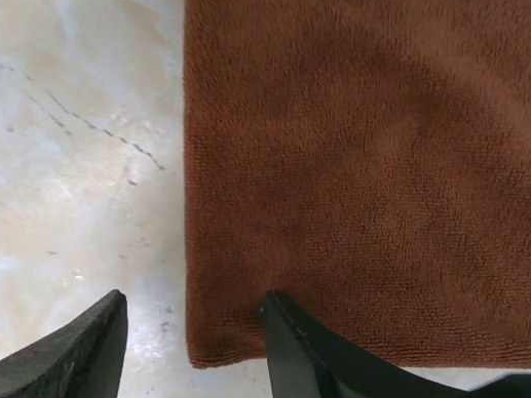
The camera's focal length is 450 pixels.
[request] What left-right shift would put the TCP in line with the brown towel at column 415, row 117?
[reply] 7.3cm right.
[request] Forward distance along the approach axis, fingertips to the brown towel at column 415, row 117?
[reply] 4.6cm.
